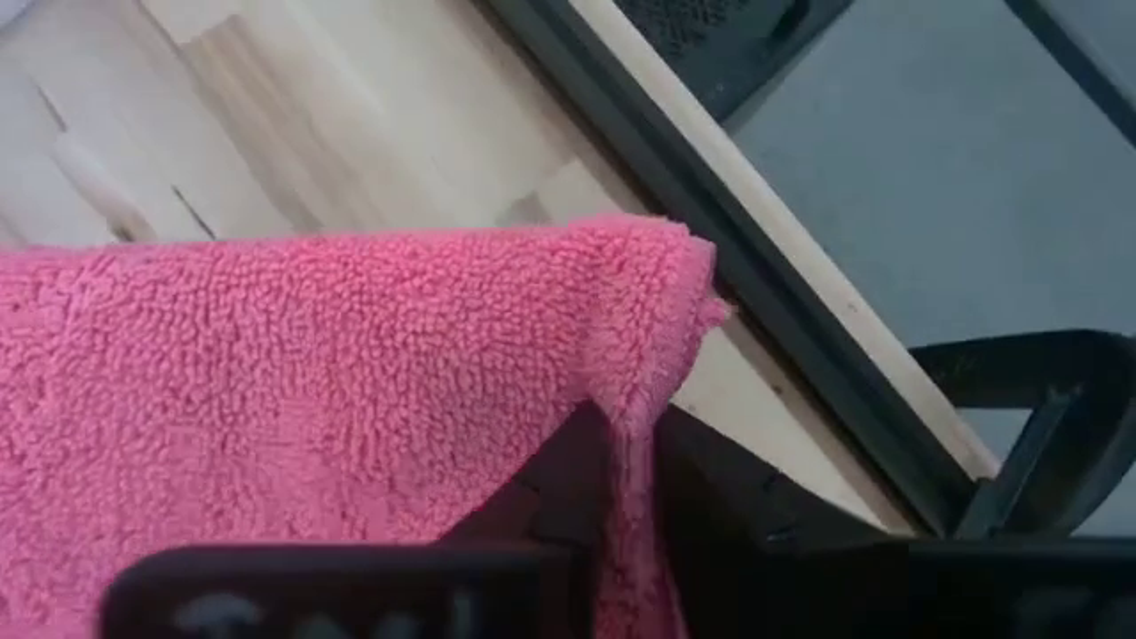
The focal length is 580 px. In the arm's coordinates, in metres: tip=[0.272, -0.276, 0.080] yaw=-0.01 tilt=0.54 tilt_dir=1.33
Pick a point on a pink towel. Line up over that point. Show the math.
Pink towel: at (320, 371)
Where the gripper would land: (567, 418)
Offset right in the image ~ -0.060 m
Offset up in the image ~ 0.009 m
Image right, in the arm's axes = (cos(yaw), sin(yaw)) = (cos(-0.01), sin(-0.01)) = (1.000, -0.010)
Image up, in the arm's axes = (-sin(yaw), cos(yaw)) = (0.010, 1.000)
Move = offset right * image right + offset up * image up = -0.060 * (1.000, -0.010) + 0.009 * (0.010, 1.000) = (-0.060, 0.010) m
Target = tip + move = (0.272, -0.276) + (-0.060, 0.010) = (0.212, -0.266) m
Length of the move = sqrt((-0.060)**2 + 0.010**2) = 0.061 m
Lined up to begin with (within 0.02 m)? 0.061 >= 0.02, so no
